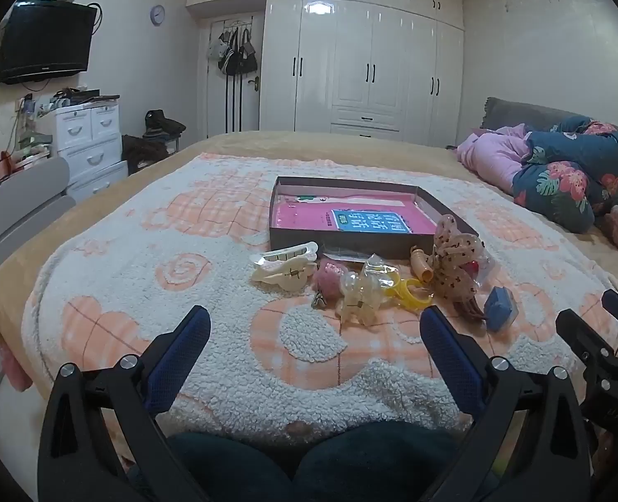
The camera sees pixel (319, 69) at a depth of 223.3 cm.
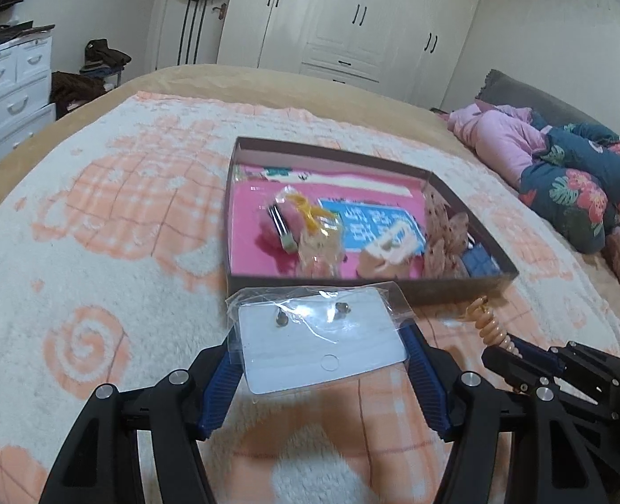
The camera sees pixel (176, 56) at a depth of 224.0 cm.
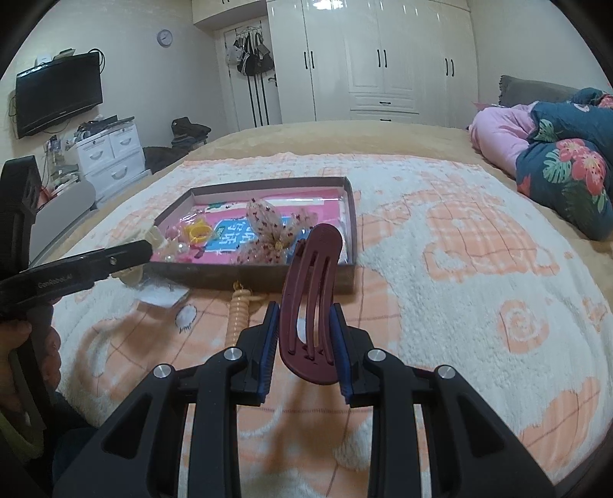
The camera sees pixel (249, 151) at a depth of 81.2 cm.
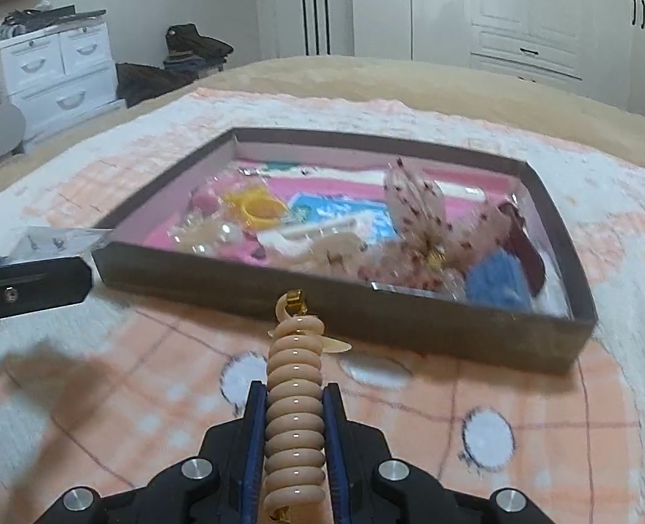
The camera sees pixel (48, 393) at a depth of 15.5 cm.
